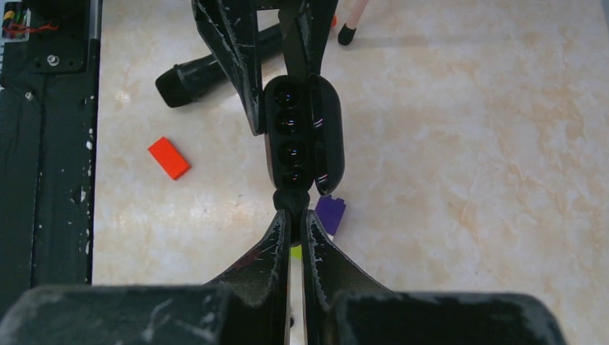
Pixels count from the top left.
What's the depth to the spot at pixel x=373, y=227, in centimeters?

44 cm

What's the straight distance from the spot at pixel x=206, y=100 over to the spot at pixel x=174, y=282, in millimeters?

227 mm

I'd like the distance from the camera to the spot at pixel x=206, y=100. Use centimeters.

46 cm

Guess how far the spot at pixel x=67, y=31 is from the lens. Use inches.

18 in

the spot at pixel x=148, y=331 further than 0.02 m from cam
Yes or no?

yes

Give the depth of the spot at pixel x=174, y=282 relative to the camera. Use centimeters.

42 cm

